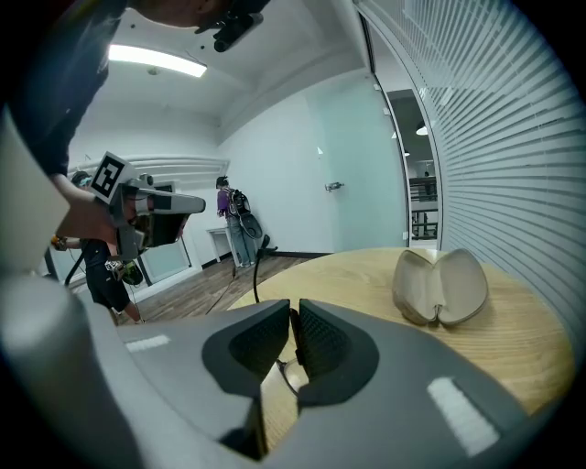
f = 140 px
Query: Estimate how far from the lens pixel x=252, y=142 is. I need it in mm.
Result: 2046mm.
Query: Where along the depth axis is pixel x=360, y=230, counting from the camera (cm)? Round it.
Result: 156cm.
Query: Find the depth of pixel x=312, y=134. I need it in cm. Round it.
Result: 152cm.
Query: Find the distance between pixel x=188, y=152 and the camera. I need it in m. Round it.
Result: 2.08m.
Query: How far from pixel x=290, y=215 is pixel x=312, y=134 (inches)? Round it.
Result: 45in.
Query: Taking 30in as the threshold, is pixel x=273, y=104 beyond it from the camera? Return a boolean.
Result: True
